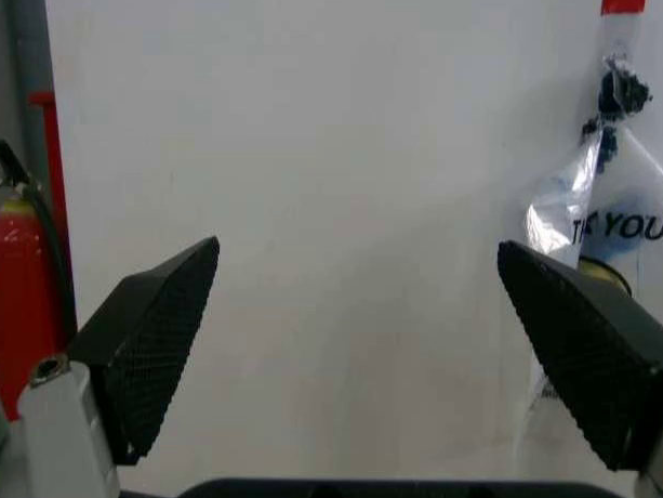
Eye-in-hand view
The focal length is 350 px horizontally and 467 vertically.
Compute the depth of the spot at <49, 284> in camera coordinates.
Around 58.2 cm.

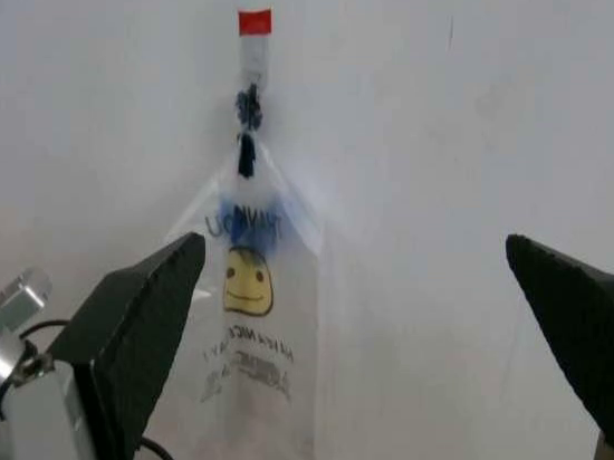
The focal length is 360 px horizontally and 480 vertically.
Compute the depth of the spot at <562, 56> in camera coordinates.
Around 41.4 cm.

